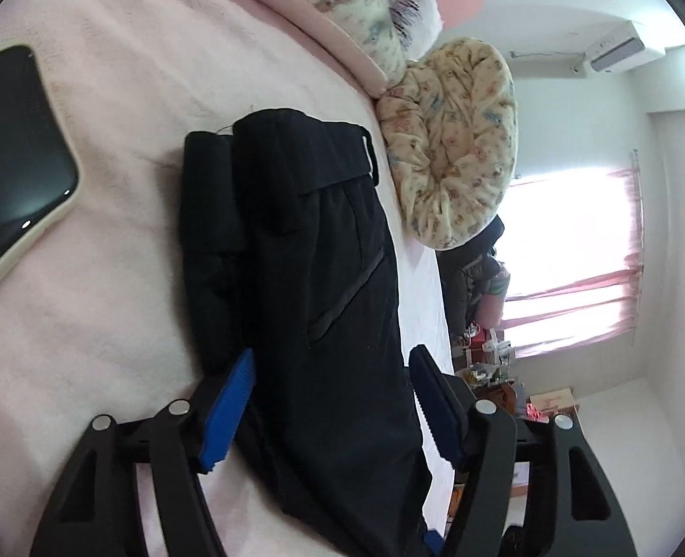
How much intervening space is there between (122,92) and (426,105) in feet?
2.135

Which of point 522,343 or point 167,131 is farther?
point 522,343

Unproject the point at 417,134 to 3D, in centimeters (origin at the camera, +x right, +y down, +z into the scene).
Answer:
(17.0, -31.9, 57.0)

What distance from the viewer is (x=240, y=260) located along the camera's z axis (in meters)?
0.107

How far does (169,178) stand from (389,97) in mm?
589

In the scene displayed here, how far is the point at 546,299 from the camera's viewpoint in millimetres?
2206

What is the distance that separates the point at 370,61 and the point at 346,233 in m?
0.363

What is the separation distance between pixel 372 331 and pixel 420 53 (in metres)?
0.937

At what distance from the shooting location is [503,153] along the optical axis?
1.747 ft

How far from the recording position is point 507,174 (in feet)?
1.863

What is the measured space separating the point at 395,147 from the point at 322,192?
0.517 metres

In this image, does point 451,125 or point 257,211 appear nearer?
point 257,211

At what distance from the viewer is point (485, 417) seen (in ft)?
0.224

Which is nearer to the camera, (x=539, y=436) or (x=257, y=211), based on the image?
(x=539, y=436)

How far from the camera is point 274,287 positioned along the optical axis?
110mm

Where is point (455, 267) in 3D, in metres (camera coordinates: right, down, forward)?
(0.702, -0.070, 1.693)

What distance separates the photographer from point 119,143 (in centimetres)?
7.2

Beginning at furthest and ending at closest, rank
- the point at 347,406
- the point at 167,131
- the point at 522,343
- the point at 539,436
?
1. the point at 522,343
2. the point at 347,406
3. the point at 167,131
4. the point at 539,436

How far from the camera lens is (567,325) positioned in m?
2.250

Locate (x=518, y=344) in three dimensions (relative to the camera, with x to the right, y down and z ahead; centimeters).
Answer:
(181.3, 67.4, 251.1)

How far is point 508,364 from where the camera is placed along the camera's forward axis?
243.4cm

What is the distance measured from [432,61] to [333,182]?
2.192 feet

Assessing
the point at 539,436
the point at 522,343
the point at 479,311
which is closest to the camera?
the point at 539,436
